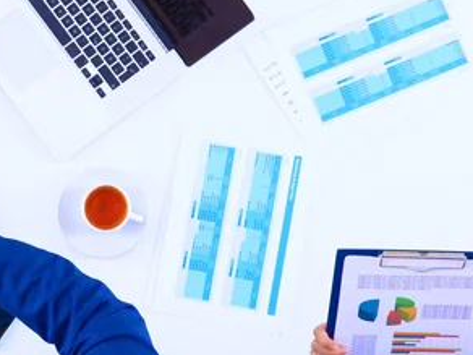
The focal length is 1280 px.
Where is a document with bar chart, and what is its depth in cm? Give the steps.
Position in the image: (358, 52)
Endpoints: (266, 83), (452, 20)
Size in pixels = √((452 - 266)² + (83 - 20)²) = 196 px
True size ≈ 29.3 cm
Distance = focal length · true size / size in pixels = 1280 · 29.3 / 196 = 191.3 cm
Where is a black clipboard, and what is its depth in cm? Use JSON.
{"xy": [413, 266], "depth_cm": 182.0}
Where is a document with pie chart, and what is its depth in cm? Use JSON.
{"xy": [412, 325], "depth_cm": 185.5}
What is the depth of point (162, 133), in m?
1.915
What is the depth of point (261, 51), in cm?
190.2
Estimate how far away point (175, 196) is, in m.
1.908
